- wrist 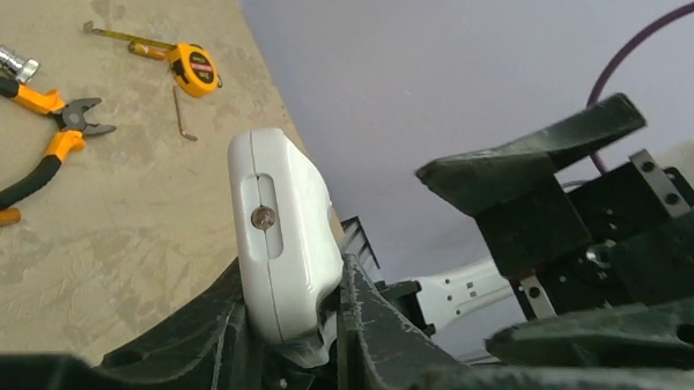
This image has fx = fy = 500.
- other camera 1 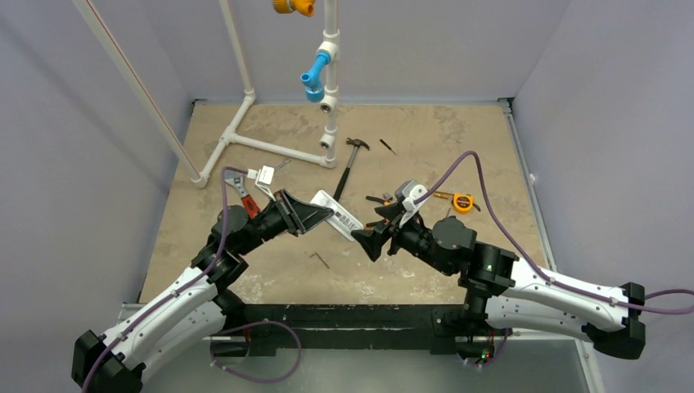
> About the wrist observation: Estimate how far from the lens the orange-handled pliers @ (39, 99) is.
I'd estimate 14.6 inches.
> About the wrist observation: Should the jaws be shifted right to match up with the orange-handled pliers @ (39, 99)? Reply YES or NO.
NO
